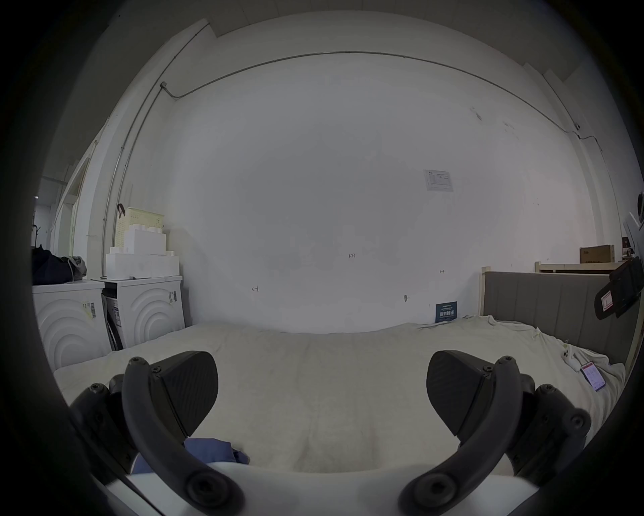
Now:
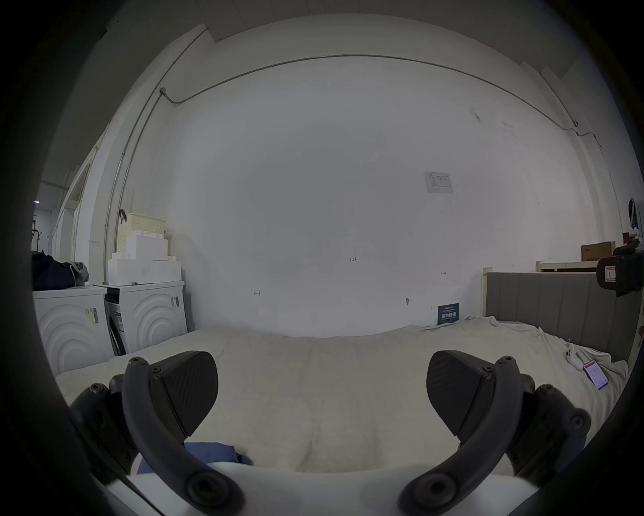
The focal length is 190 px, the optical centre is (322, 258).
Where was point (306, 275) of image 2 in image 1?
[305, 271]
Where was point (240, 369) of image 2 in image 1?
[237, 364]
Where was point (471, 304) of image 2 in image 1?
[469, 303]
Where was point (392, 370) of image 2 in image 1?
[389, 367]
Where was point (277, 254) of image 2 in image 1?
[275, 249]
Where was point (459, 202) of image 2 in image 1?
[459, 200]
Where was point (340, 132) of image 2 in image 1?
[340, 128]
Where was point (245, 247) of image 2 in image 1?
[244, 242]
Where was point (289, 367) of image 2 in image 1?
[287, 362]
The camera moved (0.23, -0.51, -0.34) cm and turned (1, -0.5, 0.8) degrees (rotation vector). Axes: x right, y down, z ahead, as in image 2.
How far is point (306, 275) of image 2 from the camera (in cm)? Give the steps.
In image 1: (305, 271)
Lens distortion: small
Without the rotation = (305, 271) rotated by (-1, 0.5, -0.8) degrees = (307, 275)
Parallax in x = 307 - 306 = 1 px, too small to triangulate
Estimated depth ≈ 117.7 cm
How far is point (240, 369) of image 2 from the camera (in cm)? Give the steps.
In image 1: (237, 364)
Lens distortion: too large to triangulate
Estimated depth ≈ 64.0 cm
